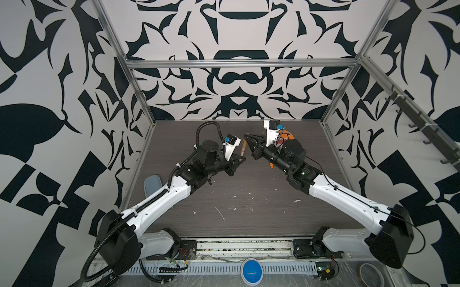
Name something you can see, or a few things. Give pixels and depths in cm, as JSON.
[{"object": "grey blue pencil case", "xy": [150, 181], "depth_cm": 92.4}, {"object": "orange shark plush toy", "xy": [284, 135], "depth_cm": 104.3}]
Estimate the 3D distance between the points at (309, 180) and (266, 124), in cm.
22.1
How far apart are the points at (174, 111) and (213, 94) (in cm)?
30.2
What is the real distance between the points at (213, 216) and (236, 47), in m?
0.84
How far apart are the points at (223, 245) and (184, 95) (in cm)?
85.1
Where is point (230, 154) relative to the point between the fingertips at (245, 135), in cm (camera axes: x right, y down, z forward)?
-5.9, 7.0, -4.4
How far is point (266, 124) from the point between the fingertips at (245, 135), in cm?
11.5
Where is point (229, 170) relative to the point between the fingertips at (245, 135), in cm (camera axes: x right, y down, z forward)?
-6.4, 12.7, -3.3
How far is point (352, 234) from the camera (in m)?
0.55
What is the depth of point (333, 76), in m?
1.03
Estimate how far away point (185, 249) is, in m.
0.75
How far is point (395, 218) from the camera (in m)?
0.44
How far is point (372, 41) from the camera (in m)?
0.87
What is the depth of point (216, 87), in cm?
110.5
